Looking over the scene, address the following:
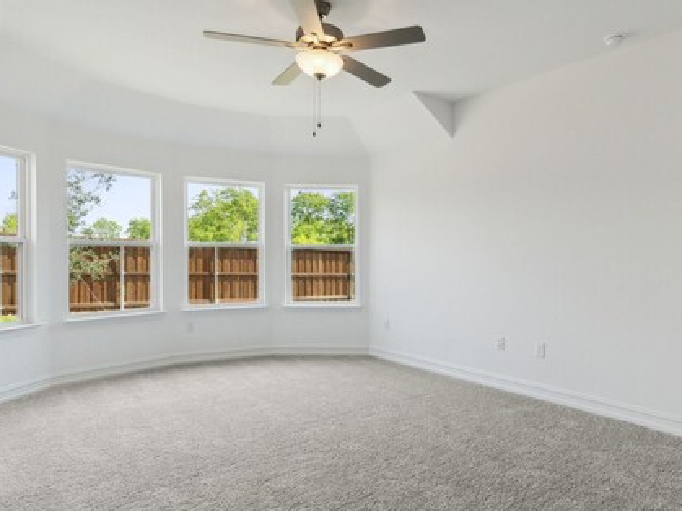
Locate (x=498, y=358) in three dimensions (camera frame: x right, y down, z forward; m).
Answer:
(1.47, 0.96, 4.49)

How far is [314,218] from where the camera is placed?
6.29 meters

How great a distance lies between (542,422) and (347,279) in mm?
3190

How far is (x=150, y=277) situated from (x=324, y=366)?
2.14 metres

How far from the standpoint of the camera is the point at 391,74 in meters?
4.27

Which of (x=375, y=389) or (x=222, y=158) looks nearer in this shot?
(x=375, y=389)

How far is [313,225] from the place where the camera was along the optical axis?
6.29 m

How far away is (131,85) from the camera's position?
4738 millimetres

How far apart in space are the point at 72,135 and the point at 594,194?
15.6 ft

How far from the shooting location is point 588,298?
149 inches

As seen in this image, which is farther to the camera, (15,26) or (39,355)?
(39,355)

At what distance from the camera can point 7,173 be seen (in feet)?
15.2

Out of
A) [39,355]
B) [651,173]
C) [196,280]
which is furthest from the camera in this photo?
[196,280]

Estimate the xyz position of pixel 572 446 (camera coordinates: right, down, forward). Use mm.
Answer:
(1473, 1216, 3033)

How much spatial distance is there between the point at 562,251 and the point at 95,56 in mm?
3981

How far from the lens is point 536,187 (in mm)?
4186

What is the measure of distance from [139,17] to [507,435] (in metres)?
3.65

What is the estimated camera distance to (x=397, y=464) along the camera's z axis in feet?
9.44

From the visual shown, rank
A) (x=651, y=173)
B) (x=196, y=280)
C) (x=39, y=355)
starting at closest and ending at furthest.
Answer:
(x=651, y=173) → (x=39, y=355) → (x=196, y=280)

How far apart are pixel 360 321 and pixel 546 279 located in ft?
8.50

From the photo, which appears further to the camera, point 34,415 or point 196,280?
point 196,280

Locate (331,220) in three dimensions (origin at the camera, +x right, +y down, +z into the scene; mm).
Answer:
(-94, -433, 6279)

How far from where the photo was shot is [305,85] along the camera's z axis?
15.2 feet
